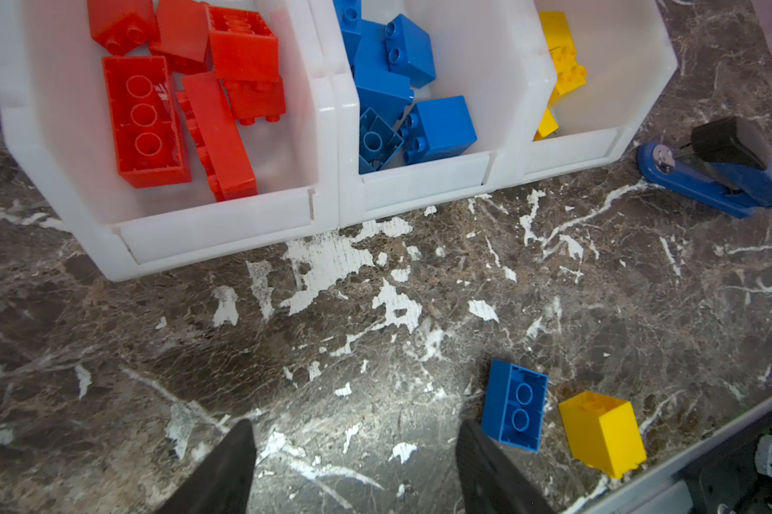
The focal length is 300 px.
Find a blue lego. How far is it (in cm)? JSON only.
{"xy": [514, 406], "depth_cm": 20.9}
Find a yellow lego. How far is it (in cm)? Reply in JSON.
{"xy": [603, 434], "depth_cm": 20.5}
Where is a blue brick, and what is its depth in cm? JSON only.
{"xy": [383, 89], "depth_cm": 19.3}
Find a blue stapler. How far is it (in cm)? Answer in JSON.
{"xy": [698, 174], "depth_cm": 29.7}
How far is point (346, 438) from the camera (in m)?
0.193
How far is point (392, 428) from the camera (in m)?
0.201
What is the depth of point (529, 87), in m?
0.167
